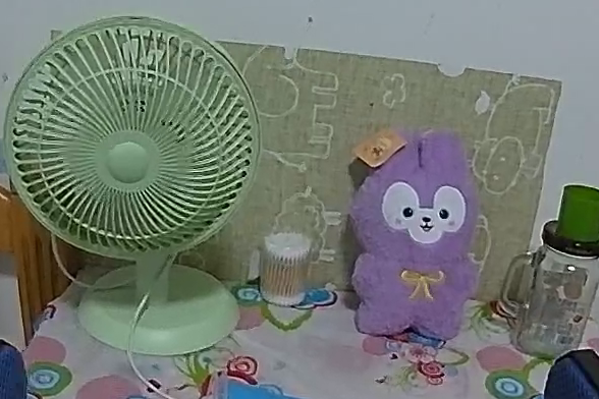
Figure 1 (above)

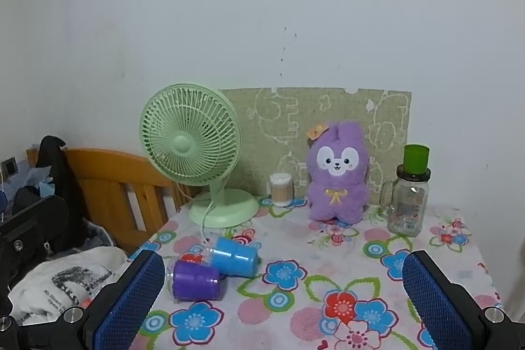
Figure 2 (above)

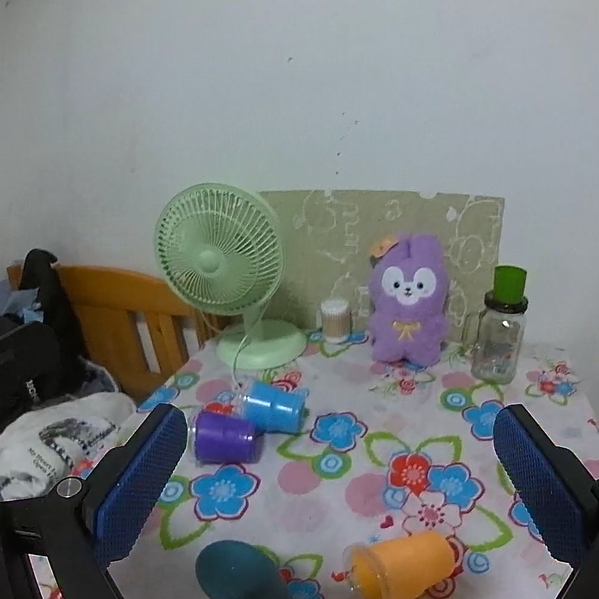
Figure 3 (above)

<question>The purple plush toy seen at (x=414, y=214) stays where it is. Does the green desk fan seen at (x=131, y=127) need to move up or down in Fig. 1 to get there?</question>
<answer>down</answer>
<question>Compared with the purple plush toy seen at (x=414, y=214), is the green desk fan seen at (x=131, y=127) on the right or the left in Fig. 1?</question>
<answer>left</answer>
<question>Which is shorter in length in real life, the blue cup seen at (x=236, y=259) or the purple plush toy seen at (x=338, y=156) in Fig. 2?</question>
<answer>the blue cup</answer>
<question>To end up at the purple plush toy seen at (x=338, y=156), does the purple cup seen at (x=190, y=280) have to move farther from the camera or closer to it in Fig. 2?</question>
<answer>farther</answer>
